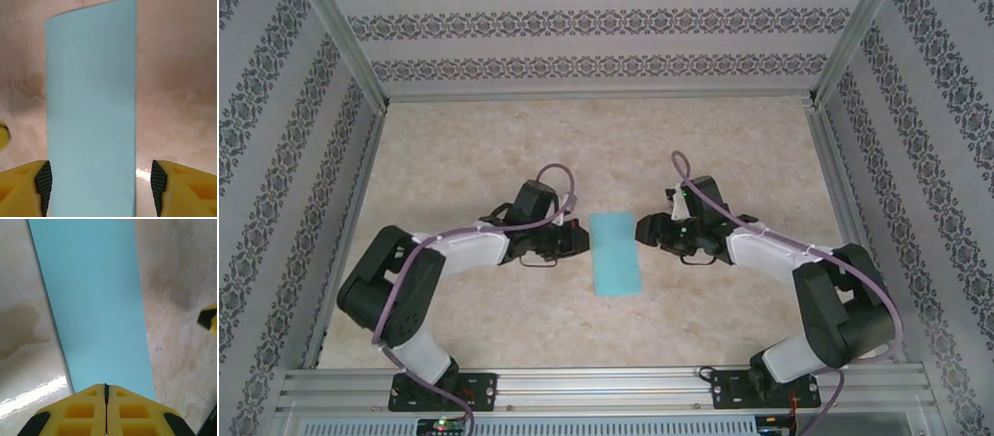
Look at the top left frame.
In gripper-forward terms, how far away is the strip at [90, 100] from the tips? 83mm.
